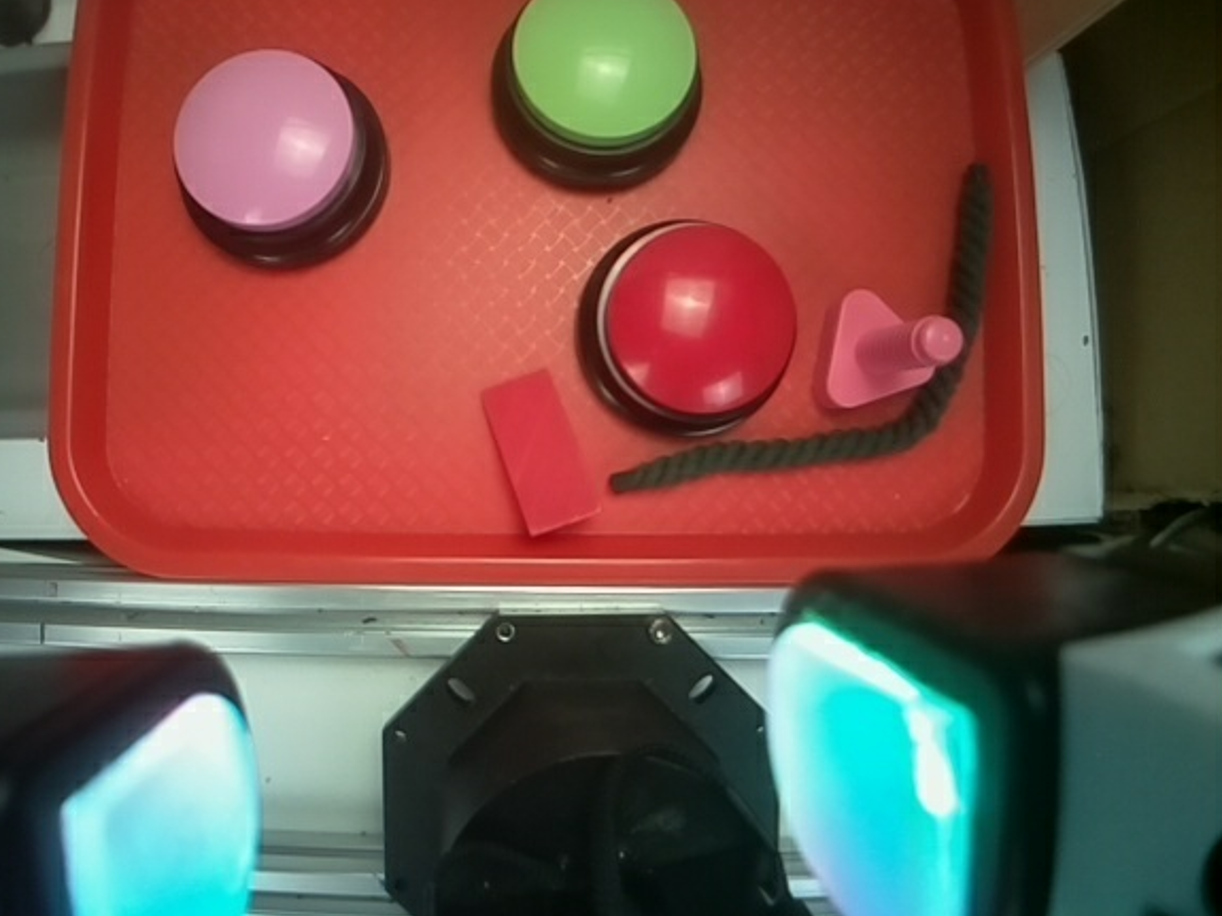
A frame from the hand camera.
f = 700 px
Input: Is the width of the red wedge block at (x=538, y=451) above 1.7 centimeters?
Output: Yes
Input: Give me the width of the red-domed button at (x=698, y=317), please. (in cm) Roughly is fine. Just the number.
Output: 7
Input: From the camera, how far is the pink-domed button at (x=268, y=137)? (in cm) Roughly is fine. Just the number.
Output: 26
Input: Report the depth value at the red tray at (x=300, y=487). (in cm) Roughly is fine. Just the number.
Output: 28
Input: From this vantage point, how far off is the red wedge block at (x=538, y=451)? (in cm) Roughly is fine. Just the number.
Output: 28
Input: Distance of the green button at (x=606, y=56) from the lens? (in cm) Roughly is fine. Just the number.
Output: 26
